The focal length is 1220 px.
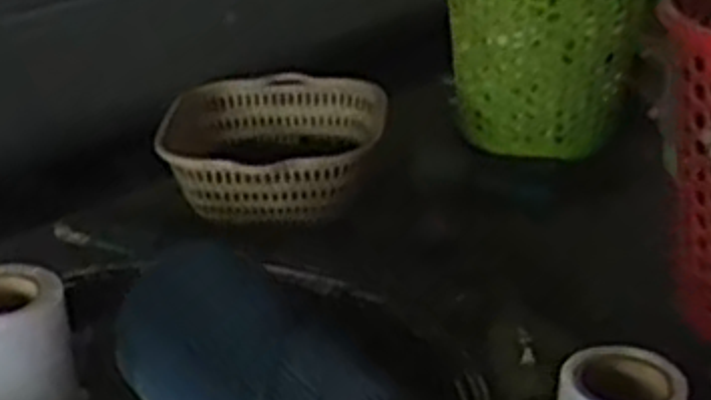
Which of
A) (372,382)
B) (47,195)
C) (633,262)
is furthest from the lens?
(47,195)

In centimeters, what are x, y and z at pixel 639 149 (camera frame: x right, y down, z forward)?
(29.3, -5.1, 127.1)

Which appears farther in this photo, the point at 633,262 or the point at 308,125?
the point at 308,125

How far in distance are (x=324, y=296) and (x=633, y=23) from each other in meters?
0.49

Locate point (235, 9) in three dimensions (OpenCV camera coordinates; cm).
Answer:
(-18.8, -29.9, 192.8)

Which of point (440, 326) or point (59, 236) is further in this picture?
point (59, 236)

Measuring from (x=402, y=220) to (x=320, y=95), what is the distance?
0.665ft

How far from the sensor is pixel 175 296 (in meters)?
0.84

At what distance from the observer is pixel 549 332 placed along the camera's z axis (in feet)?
2.95

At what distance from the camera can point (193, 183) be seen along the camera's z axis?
1.10 meters

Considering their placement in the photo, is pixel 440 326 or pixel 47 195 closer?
pixel 440 326

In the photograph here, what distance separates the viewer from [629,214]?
1.11 meters

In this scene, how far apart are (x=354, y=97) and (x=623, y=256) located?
31.0 centimetres

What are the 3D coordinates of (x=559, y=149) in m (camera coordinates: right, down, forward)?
(0.207, -0.051, 1.248)

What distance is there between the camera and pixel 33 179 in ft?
6.13

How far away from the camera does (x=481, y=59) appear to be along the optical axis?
1.21 m

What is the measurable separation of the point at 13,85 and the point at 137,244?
33.67 inches

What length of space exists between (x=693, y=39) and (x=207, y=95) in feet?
1.92

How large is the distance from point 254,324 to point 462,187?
49.7 centimetres

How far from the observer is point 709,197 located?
2.826ft

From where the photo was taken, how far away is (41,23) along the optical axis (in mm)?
1826

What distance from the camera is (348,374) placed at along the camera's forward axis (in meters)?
0.69

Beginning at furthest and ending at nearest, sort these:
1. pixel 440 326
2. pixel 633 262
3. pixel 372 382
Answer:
pixel 633 262
pixel 440 326
pixel 372 382
